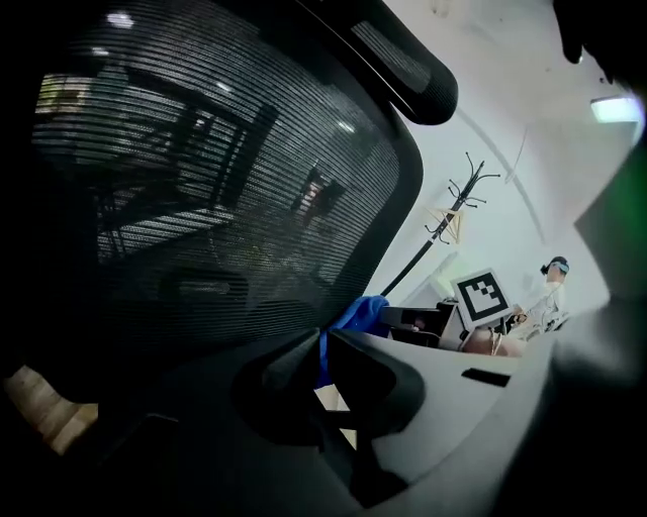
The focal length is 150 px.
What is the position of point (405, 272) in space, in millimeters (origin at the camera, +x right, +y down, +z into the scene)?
(665, 126, 1116)

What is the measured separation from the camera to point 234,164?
10.5 centimetres

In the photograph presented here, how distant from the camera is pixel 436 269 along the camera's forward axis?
1265 mm

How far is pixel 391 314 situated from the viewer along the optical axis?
210 millimetres

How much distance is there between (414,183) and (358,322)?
263mm

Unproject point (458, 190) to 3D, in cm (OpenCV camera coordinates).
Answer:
(110.1, -53.3, 93.1)

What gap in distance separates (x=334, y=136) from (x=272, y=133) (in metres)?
0.070

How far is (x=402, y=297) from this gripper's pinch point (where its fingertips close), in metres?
1.601

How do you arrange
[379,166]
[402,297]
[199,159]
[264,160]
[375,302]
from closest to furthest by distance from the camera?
1. [199,159]
2. [264,160]
3. [379,166]
4. [375,302]
5. [402,297]

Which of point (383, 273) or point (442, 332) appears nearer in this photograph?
point (442, 332)

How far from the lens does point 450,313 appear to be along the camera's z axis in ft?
0.495

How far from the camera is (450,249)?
3.852ft

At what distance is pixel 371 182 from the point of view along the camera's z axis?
0.650 feet

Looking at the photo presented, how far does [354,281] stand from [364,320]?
2.62 inches

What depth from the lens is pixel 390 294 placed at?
1444 mm

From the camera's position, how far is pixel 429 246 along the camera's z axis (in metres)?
1.017

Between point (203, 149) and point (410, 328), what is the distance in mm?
297

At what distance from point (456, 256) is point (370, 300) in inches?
56.55

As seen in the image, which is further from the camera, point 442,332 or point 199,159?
point 442,332

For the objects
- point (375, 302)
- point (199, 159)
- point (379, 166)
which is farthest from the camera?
point (375, 302)

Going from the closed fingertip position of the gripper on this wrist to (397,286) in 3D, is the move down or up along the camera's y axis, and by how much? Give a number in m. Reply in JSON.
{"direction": "down", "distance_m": 0.243}

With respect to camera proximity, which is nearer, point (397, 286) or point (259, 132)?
point (259, 132)

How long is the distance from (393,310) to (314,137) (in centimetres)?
24.6

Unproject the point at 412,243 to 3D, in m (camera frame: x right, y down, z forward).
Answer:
(0.795, -0.109, 1.215)

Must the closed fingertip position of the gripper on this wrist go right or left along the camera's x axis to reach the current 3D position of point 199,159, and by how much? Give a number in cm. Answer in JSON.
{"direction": "left", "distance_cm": 10.2}

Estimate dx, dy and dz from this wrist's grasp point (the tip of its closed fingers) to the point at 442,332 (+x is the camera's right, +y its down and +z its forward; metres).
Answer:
(0.148, 0.046, 0.046)

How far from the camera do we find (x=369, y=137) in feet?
0.539
